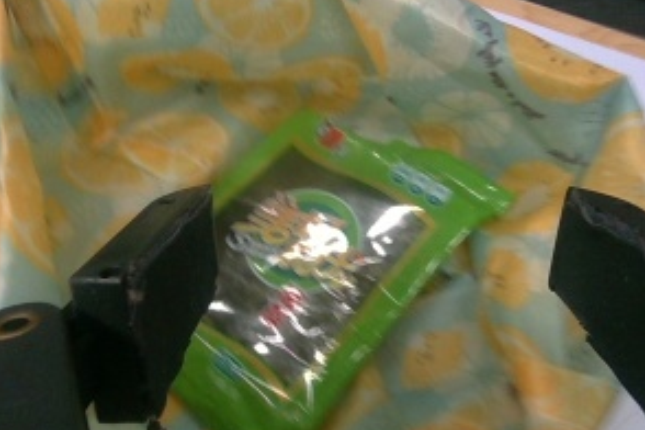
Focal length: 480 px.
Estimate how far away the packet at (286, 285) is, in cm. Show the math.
Actual size ≈ 14.1 cm
Endpoints: (191, 403), (402, 145)
Apparent size = √((402 - 191)² + (403 - 145)²) = 333 px
Depth = focal length · actual size / apparent size = 480 · 14.1 / 333 = 20.3 cm
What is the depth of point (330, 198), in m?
0.217
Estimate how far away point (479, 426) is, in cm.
16.7
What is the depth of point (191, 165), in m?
0.208
